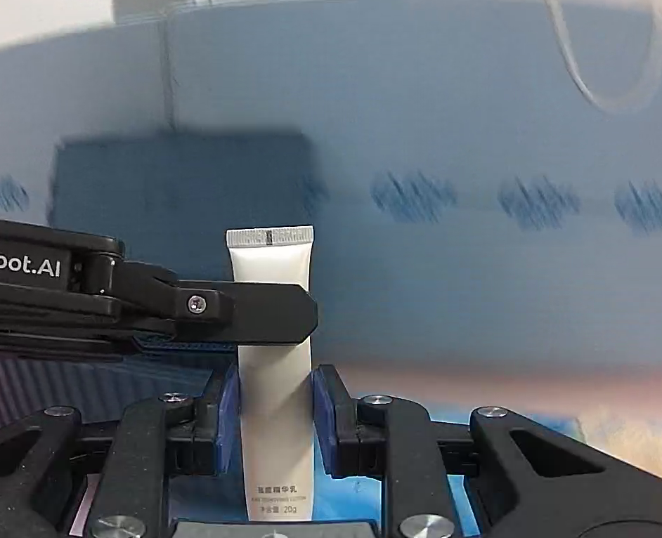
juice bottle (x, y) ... Not in frame.
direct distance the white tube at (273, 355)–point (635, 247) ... 30.4 cm.
